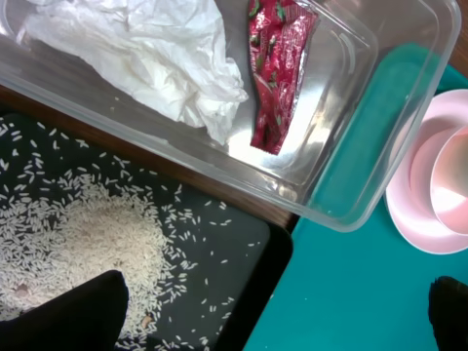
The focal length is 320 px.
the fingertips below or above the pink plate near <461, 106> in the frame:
below
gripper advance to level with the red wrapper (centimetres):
21.4
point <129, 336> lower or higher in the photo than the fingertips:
lower
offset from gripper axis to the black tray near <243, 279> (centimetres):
3.8 left, 16.4 down
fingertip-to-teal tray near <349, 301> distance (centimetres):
30.3
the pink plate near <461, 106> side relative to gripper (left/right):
right
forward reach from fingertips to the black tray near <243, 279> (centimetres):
17.3
